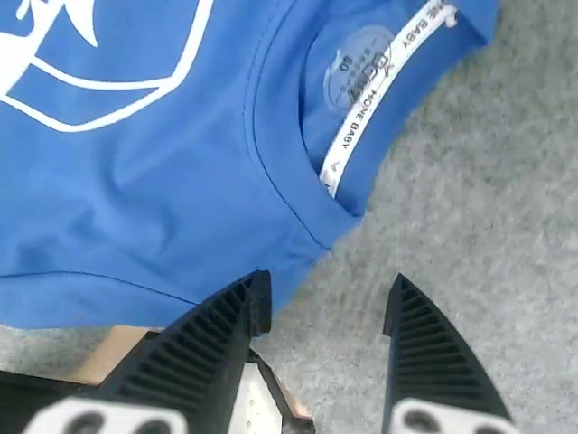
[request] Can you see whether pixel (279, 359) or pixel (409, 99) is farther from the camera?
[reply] I'd go with pixel (279, 359).
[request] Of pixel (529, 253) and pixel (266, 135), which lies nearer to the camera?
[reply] Pixel (266, 135) is nearer.
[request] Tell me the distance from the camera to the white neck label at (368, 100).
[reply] Somewhere near 179 mm.
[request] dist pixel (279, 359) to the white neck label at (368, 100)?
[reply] Approximately 153 mm.
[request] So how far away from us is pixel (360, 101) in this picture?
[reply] 179 mm from the camera.
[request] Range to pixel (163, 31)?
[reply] That's 166 mm.
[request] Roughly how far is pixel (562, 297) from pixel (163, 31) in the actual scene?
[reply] ~238 mm
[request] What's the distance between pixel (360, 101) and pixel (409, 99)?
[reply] Close to 21 mm.
